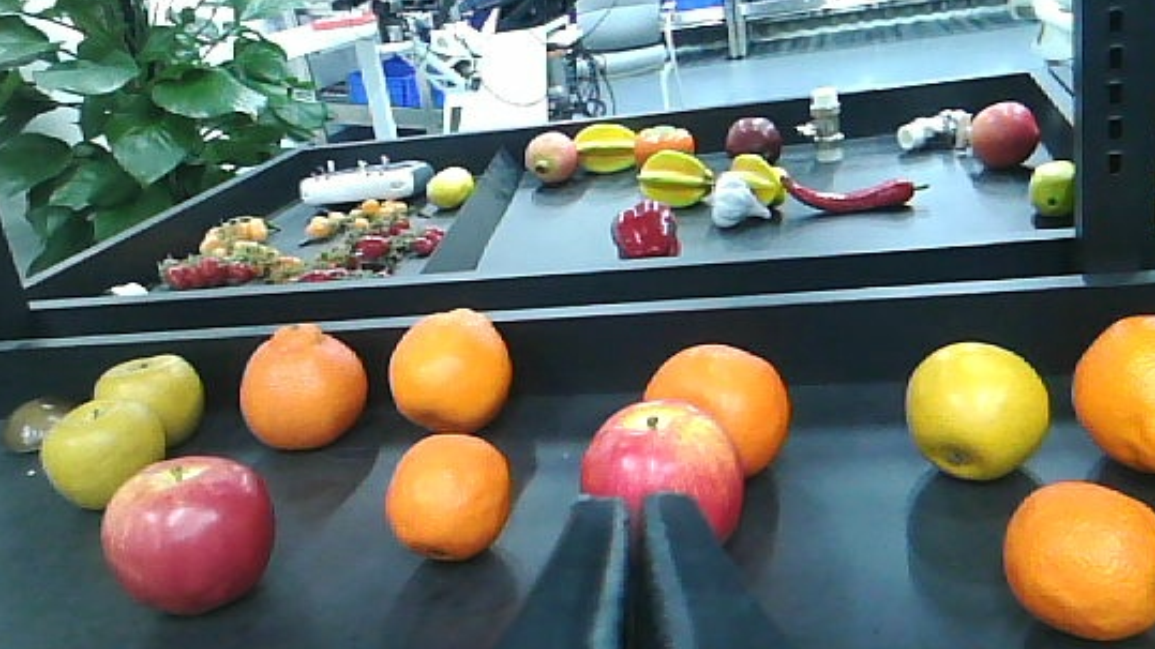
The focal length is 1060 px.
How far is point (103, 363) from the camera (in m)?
0.972
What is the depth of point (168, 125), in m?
2.338
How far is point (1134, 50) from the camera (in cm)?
73.6
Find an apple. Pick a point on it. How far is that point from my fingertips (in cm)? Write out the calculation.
Where the fingertips would meet: at (622, 580), depth ≈ 12.0 cm
Apple: at (189, 525), depth ≈ 62.7 cm
Forward = object depth − fingertip depth = 62.7 − 12.0 = 50.7 cm
Right of the fingertips ≈ -25.1 cm
Down from the fingertips ≈ 9.3 cm
Distance = √(forward² + right² + down²) = √(50.7² + (-25.1)² + 9.3²) = 57.3 cm
